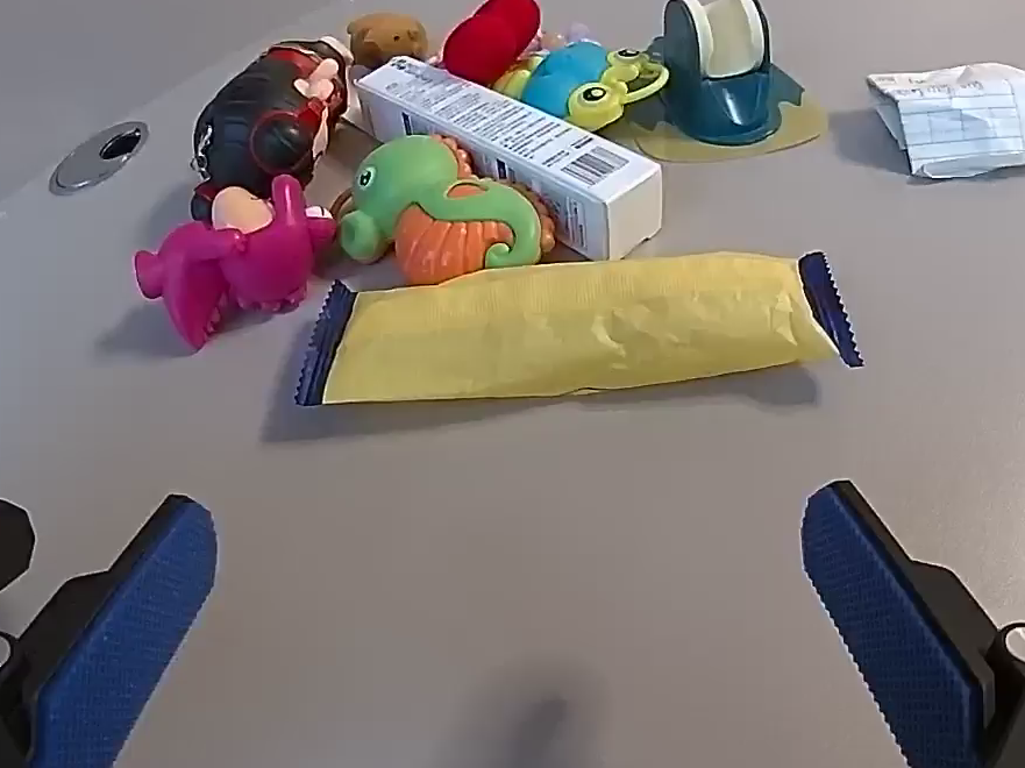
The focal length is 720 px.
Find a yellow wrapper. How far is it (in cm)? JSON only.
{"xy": [575, 325], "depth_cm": 18.4}
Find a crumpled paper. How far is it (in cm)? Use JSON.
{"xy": [963, 116], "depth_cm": 22.5}
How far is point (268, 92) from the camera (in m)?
0.246
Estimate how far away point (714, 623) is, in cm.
14.2
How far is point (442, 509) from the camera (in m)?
0.172
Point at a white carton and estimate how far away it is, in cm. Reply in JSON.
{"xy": [514, 146], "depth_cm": 23.1}
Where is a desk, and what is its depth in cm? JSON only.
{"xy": [912, 396], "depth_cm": 17.2}
